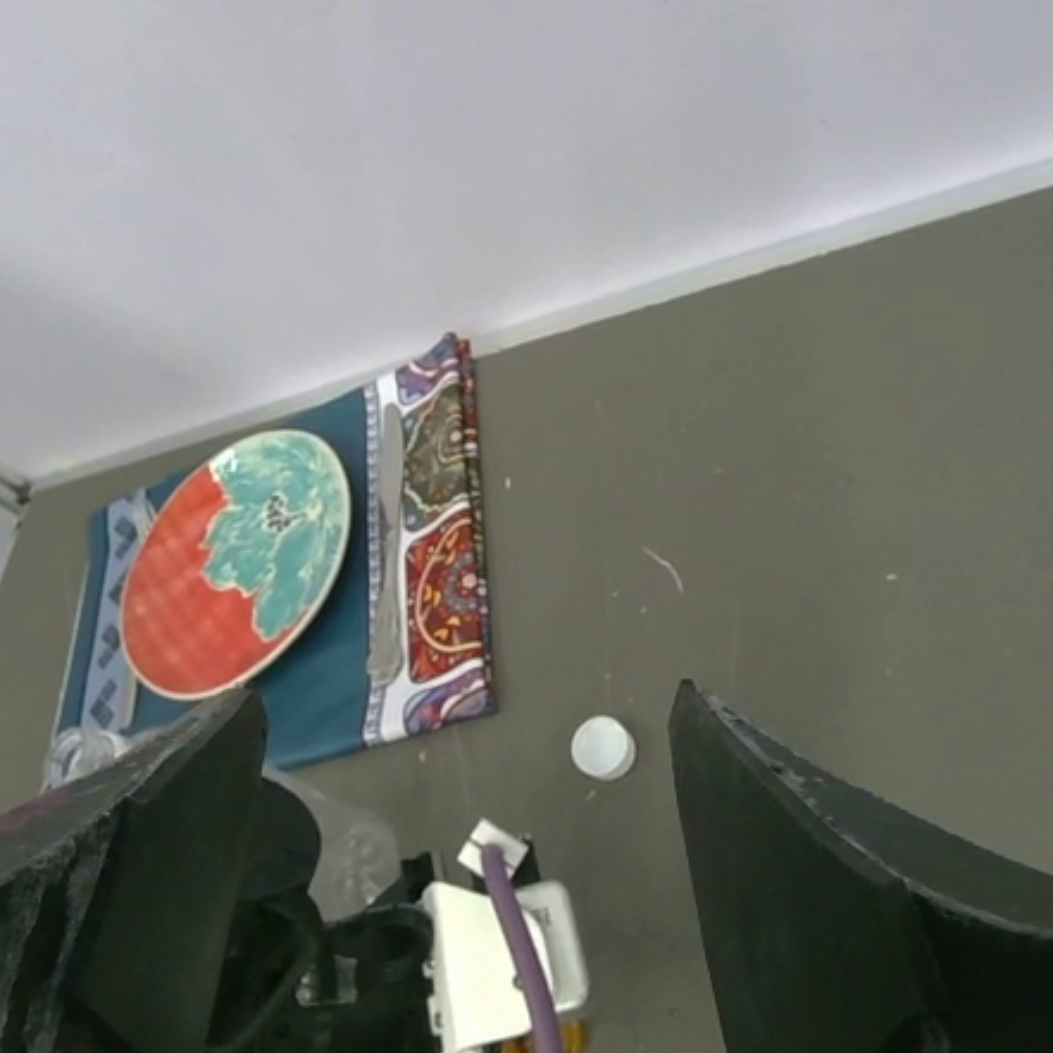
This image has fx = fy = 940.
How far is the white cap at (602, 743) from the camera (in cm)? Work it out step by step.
Physical size ≈ 3.3 cm
Edge pixels: (602, 715), (602, 780)
Size in the image = 780 − 715 = 65 px
Distance from the camera = focal length × physical size / size in the image = 940 × 3.3 / 65 = 47.7 cm
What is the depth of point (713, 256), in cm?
62.0
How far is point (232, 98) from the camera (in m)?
0.56
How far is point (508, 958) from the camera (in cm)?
30.0
